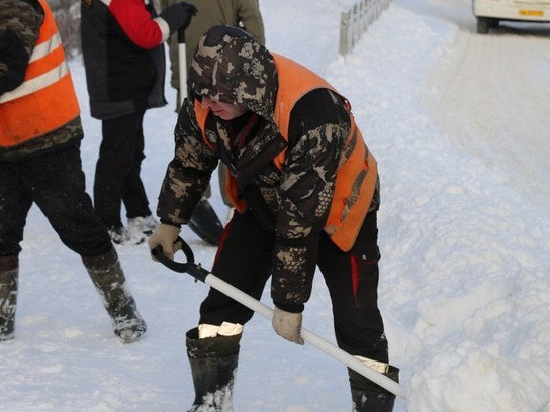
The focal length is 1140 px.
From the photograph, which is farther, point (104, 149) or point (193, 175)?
point (104, 149)

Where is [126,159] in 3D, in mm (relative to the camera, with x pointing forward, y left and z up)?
(6588, 857, 272)

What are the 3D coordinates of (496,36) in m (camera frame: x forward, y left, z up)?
(21.54, -4.23, 3.22)

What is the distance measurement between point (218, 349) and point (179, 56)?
339 cm

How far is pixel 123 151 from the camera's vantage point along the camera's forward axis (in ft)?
21.5

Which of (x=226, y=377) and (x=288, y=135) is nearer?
(x=288, y=135)

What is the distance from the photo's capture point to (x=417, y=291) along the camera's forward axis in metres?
6.04

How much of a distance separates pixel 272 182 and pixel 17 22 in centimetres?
161

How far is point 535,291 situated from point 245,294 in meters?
1.87

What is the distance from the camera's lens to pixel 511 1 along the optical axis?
70.0 feet

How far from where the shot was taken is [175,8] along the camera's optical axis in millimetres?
6300

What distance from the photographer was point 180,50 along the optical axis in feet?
23.5

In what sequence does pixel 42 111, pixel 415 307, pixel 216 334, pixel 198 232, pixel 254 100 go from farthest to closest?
1. pixel 198 232
2. pixel 415 307
3. pixel 42 111
4. pixel 216 334
5. pixel 254 100

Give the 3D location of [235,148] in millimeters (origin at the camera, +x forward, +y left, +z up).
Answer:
(3770, 132, 189)

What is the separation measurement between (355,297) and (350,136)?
0.58 m

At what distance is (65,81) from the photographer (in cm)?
503

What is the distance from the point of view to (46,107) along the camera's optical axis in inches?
194

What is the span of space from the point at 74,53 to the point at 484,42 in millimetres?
8506

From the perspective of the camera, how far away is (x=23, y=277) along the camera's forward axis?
20.9 ft

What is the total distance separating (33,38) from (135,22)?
1357 mm

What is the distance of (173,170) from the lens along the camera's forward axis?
13.3ft

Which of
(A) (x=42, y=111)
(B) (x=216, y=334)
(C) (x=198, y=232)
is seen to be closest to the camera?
(B) (x=216, y=334)

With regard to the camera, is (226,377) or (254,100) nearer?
(254,100)
